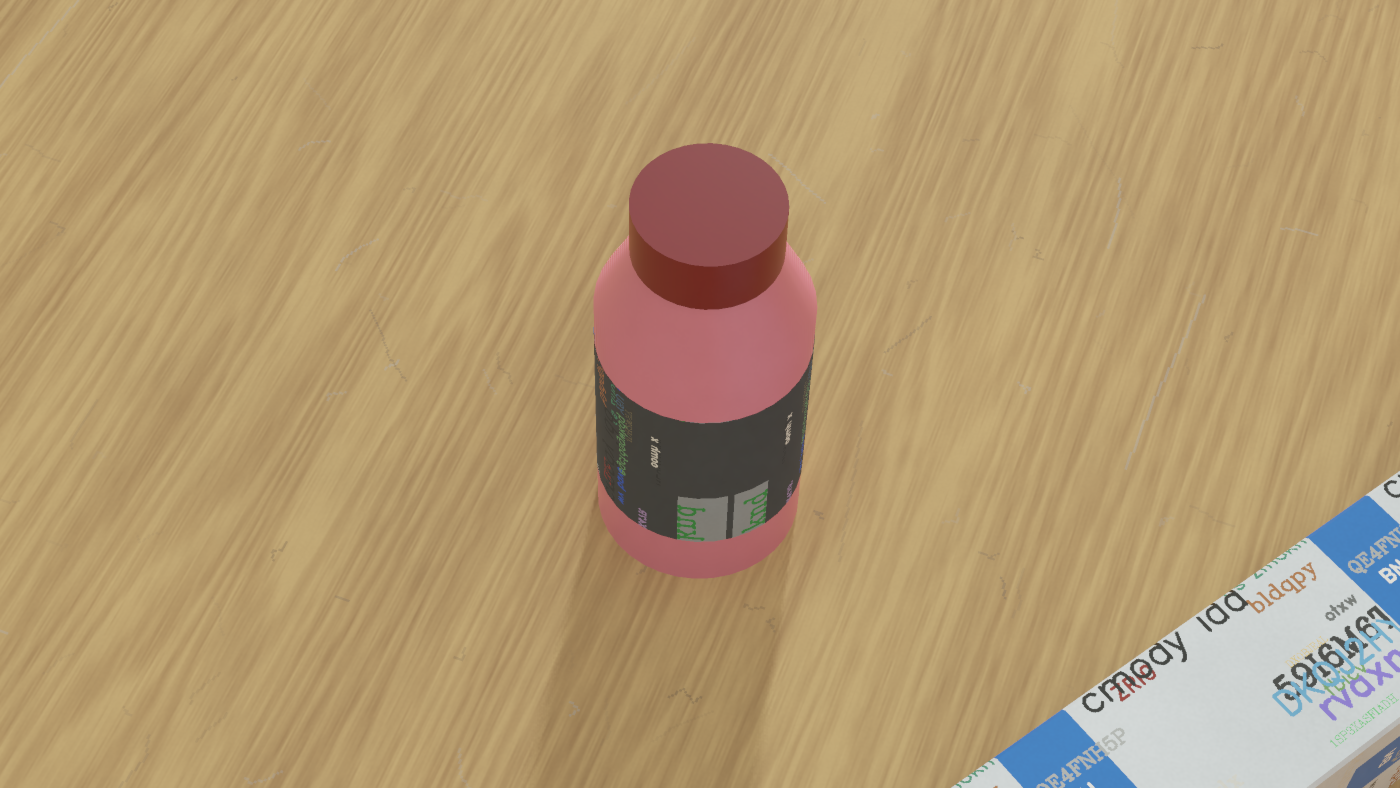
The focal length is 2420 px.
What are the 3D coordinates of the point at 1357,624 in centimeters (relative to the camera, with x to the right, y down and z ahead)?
(12.7, 4.4, 46.6)

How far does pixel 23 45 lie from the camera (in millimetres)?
605

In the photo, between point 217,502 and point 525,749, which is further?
point 217,502

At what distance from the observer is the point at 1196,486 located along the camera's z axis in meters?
0.535

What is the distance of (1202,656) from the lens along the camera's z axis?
18.16 inches

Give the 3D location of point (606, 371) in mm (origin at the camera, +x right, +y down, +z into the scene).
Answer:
(-18, -4, 476)

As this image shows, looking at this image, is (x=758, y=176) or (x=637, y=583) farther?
(x=637, y=583)

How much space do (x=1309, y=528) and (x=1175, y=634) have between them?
0.080 m

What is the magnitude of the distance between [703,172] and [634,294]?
2.7 centimetres

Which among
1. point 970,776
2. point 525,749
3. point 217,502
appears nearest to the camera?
point 970,776

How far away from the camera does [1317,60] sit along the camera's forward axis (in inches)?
24.05

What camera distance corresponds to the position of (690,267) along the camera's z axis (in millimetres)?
443

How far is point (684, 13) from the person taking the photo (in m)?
0.616

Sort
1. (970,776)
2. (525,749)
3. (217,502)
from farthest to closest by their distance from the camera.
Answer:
(217,502) → (525,749) → (970,776)

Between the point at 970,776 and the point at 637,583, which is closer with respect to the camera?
the point at 970,776

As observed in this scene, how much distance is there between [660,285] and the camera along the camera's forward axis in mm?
452

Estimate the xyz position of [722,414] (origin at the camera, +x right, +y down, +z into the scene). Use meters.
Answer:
(0.004, 0.004, 0.469)

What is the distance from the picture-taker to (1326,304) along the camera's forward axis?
0.565 m

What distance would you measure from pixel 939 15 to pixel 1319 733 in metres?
0.236

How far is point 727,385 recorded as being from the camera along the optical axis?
463mm

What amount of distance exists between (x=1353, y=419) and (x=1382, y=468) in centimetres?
1.4

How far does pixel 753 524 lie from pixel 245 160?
0.166 metres

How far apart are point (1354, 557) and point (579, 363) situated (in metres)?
0.178
